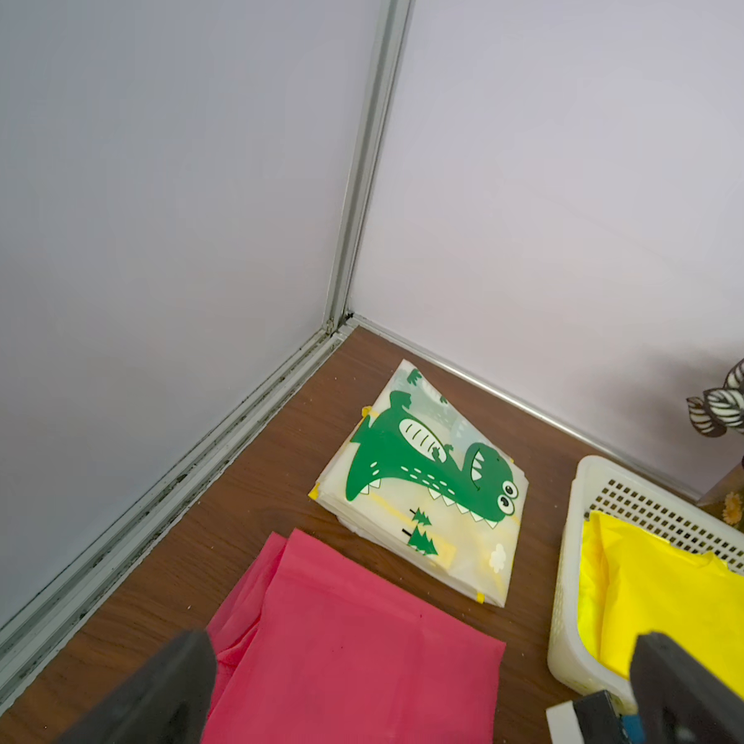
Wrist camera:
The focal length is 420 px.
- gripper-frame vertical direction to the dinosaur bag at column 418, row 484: Down.
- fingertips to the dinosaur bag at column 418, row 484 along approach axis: 32.1 centimeters.
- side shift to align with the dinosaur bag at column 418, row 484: Left 0.8 centimeters.
